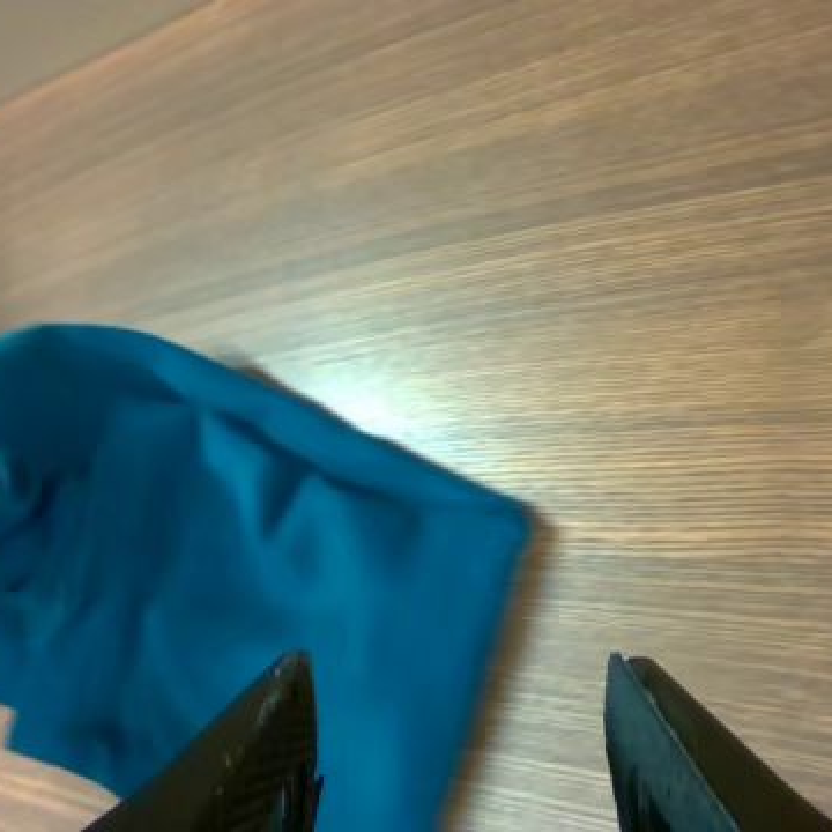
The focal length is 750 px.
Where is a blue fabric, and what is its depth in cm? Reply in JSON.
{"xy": [65, 521], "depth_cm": 45.9}
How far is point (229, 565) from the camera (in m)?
0.395
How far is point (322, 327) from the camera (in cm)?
40.6
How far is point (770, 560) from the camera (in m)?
0.275
